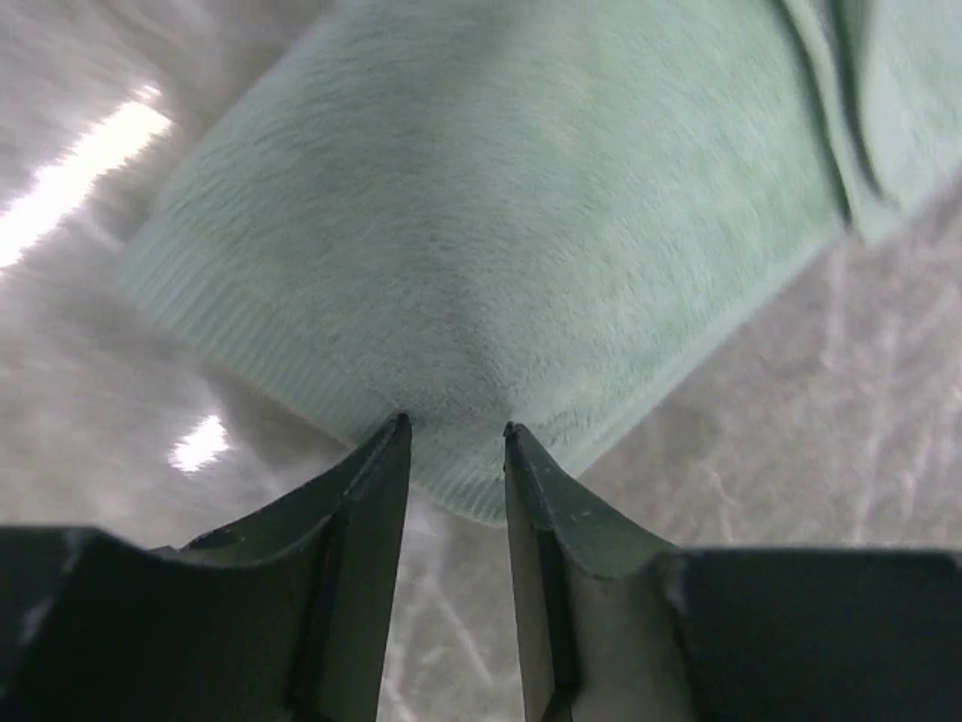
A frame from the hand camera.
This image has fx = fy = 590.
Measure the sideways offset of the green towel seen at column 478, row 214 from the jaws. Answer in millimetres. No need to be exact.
right by 5

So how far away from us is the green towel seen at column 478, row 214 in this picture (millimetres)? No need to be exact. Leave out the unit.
137

